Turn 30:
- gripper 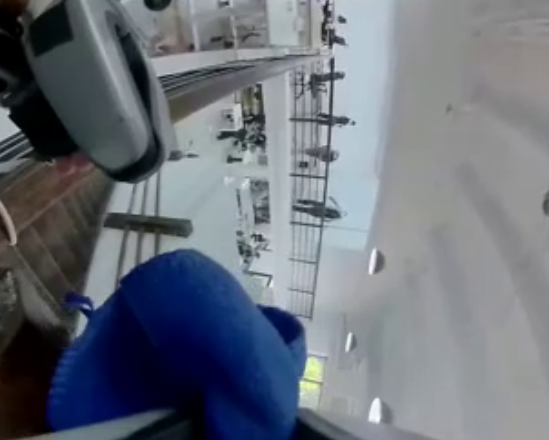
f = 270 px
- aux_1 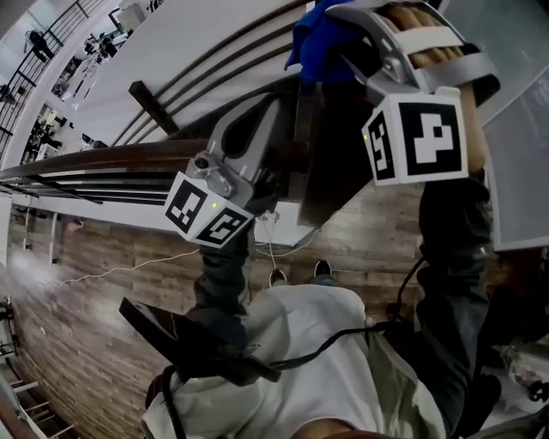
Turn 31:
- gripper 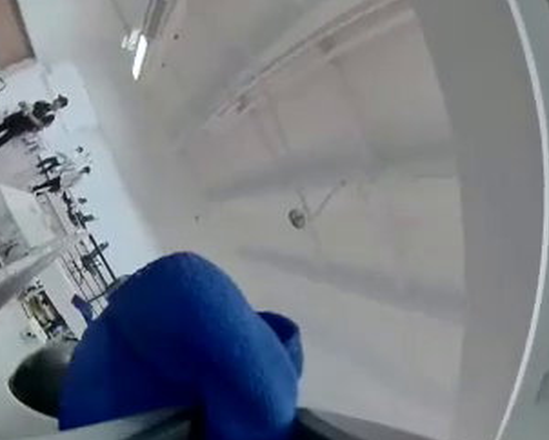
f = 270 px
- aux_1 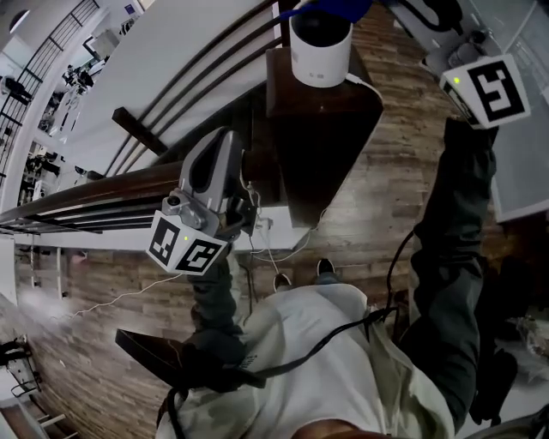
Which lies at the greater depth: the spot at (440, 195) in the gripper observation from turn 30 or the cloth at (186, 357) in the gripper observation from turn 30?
the spot at (440, 195) in the gripper observation from turn 30

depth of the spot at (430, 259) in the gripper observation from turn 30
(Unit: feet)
Approximately 14.2 ft.

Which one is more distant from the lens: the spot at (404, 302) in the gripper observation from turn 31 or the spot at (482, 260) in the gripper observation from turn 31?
Farther: the spot at (404, 302) in the gripper observation from turn 31

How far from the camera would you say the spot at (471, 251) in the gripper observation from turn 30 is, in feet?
The camera is 11.1 ft from the spot at (471, 251) in the gripper observation from turn 30.

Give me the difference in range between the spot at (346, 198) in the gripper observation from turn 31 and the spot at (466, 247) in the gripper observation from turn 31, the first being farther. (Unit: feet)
7.3 ft, approximately.

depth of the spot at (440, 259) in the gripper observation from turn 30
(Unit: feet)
It's roughly 13.3 ft from the lens.

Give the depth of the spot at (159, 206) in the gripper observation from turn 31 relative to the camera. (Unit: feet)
The depth is 19.8 ft.

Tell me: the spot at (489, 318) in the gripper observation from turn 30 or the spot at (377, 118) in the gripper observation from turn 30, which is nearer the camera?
the spot at (489, 318) in the gripper observation from turn 30

